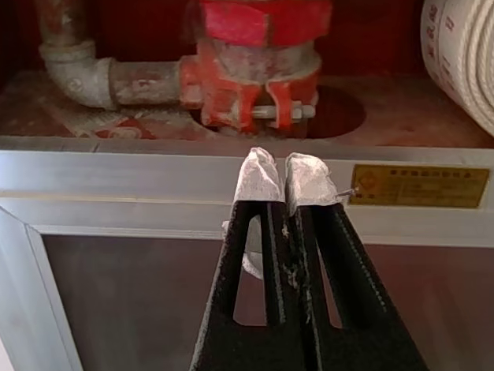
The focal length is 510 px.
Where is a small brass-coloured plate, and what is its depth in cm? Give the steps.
Pixel: (389, 185)
Endpoints: (352, 184), (484, 188)
Apparent span = √((484 − 352)² + (188 − 184)²) = 132 px
Real span ≈ 9.2 cm
Depth = focal length × real span ÷ apparent span = 510 × 9.2 ÷ 132 = 35.5 cm
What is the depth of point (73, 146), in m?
0.361
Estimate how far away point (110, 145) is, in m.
0.361
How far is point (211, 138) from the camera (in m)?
0.398
